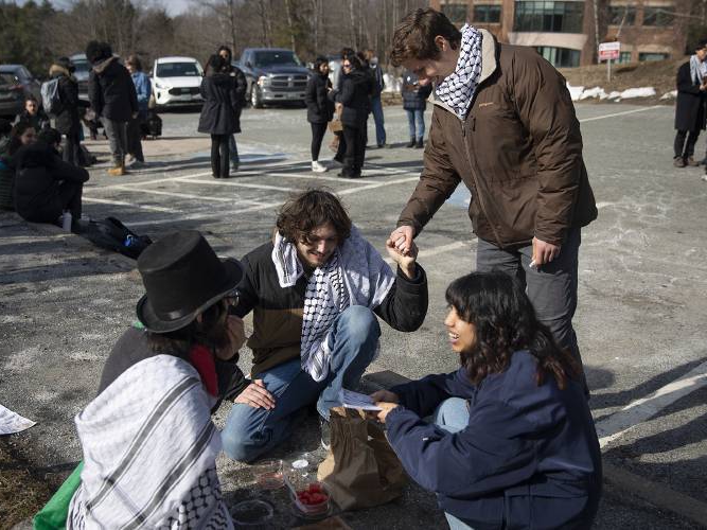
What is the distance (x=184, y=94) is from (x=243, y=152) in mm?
8745

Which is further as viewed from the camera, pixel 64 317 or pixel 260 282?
pixel 64 317

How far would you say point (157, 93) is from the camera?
70.4ft

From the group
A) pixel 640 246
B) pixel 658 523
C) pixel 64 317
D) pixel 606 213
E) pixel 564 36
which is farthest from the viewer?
pixel 564 36

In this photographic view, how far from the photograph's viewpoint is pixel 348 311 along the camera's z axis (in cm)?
330

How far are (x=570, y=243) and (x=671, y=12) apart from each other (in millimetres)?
45860

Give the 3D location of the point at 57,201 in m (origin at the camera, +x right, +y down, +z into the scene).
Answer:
(-3.01, -0.64, 7.44)

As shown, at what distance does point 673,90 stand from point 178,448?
2541 cm

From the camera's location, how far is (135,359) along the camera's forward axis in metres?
2.12

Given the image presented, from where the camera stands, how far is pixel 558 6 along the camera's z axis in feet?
181

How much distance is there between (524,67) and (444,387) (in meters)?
1.32

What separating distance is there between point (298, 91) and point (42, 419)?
19.8m

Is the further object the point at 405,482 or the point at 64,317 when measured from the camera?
the point at 64,317

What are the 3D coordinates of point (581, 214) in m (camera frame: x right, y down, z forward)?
(0.97, -0.22, 3.16)

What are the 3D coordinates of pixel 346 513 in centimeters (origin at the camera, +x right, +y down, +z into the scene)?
(-3, 98, 289)

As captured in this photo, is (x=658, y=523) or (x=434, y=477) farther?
(x=658, y=523)

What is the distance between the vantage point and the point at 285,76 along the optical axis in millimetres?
22234

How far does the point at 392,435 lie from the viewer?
2.43 m

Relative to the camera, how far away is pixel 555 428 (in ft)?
6.98

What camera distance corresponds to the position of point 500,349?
220 centimetres

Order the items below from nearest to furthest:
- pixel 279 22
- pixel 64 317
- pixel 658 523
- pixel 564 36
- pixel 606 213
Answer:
1. pixel 658 523
2. pixel 64 317
3. pixel 606 213
4. pixel 279 22
5. pixel 564 36

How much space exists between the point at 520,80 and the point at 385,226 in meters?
4.86

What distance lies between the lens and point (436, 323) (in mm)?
5061
